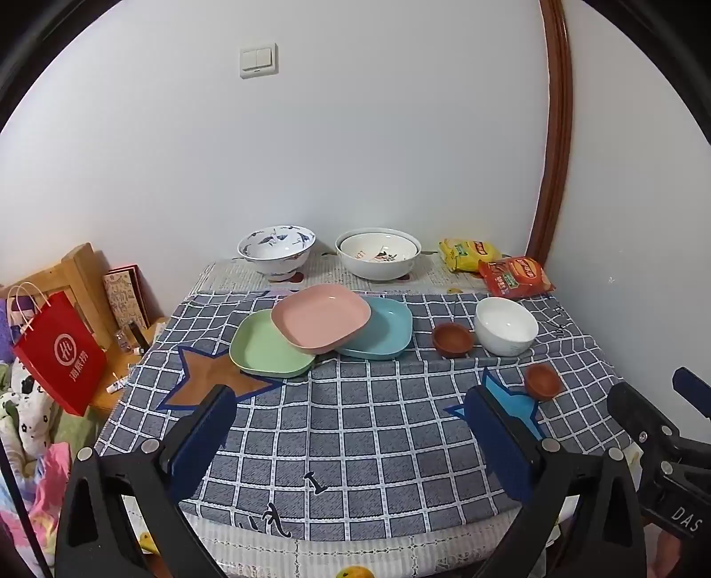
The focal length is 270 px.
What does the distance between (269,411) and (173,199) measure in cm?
61.5

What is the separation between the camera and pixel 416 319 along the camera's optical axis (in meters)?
0.498

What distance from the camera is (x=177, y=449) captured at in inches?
2.51

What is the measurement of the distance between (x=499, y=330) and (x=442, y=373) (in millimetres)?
159

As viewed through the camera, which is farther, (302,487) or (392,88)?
(392,88)

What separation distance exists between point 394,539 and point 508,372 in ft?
1.021

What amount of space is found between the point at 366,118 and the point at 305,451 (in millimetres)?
661

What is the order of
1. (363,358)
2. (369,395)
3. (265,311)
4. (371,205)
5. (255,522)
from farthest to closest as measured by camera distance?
(371,205), (265,311), (363,358), (369,395), (255,522)

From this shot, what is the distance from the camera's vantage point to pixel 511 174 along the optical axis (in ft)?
1.997

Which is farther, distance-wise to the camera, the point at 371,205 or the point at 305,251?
the point at 371,205

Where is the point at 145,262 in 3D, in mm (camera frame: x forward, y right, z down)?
(671, -643, -148)

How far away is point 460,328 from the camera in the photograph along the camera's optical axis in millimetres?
440

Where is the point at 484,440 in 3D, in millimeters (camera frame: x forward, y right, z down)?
(87, 51, 50)

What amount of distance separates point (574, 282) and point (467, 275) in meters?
0.356

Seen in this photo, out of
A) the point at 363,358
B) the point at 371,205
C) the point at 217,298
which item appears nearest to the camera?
the point at 363,358

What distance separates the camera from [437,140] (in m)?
0.560

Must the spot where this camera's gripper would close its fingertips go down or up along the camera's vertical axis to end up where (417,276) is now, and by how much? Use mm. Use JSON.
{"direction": "up", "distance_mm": 112}

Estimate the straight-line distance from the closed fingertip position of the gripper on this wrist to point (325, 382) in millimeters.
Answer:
259

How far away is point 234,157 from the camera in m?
0.546

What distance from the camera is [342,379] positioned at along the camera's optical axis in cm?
37.9

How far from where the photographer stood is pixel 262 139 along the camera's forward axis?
1.737 feet

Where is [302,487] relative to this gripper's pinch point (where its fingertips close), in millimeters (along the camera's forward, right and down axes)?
(130, -54, 167)

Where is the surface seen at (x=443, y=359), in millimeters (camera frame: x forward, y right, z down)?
(419, 150, 81)

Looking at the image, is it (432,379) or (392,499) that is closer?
(392,499)

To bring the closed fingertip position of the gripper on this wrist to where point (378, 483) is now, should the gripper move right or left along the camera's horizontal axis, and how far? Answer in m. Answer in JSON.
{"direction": "right", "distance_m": 0.032}

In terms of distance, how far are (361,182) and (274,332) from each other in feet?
1.375

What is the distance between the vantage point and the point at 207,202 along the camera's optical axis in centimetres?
60.4
